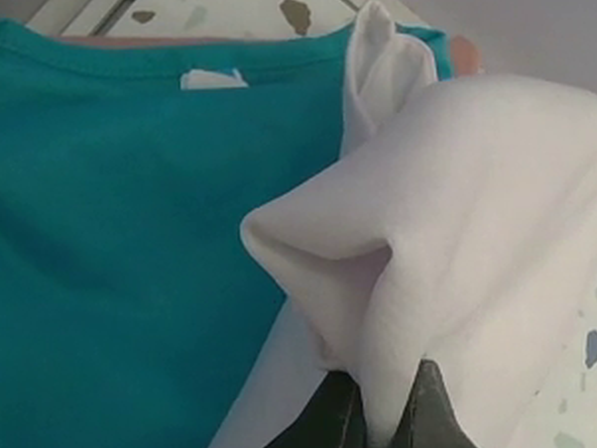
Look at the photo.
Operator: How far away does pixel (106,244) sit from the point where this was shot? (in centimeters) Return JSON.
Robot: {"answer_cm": 29.3}
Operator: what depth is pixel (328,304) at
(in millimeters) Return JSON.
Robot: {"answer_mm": 133}
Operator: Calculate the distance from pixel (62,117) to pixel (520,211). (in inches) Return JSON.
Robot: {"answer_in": 7.7}
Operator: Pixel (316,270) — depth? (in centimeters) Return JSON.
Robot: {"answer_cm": 13.4}
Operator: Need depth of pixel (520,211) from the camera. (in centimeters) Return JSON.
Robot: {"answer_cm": 15.5}
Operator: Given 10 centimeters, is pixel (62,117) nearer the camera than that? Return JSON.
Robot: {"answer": false}
